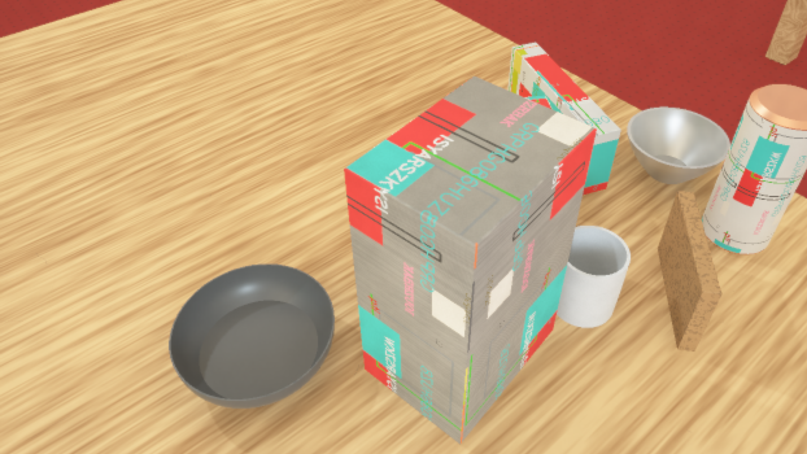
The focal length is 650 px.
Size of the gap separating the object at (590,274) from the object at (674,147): 0.11 meters
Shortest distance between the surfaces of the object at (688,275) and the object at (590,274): 0.04 meters
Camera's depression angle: 46°
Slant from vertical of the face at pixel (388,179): 90°
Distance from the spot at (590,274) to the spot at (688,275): 0.08 meters
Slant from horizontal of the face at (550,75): 1°
